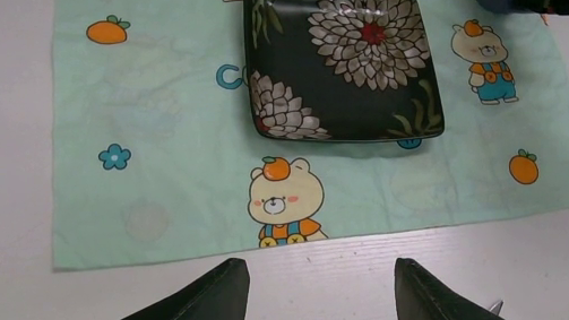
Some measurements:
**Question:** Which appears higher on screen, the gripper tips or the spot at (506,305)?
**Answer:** In the photo, the gripper tips appear higher than the spot at (506,305).

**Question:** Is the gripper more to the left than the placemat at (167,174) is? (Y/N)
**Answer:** N.

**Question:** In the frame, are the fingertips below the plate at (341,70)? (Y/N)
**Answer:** Y.

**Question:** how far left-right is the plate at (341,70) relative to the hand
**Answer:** The arm's lateral step to align the jaws with the plate is 1.2 centimeters to the right.

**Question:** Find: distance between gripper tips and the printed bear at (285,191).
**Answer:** The Euclidean distance from the gripper fingertips to the printed bear at (285,191) is 26.9 centimeters.

